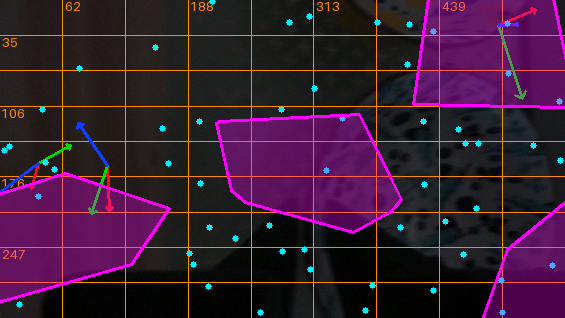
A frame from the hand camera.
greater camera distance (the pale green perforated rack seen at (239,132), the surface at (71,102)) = The surface at (71,102).
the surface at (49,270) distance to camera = 9.5 inches.
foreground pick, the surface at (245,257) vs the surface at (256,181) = The surface at (245,257).
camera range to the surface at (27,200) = 9.4 inches.
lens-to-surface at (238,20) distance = 5.8 inches.
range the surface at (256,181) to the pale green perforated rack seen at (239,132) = 1.0 inches.
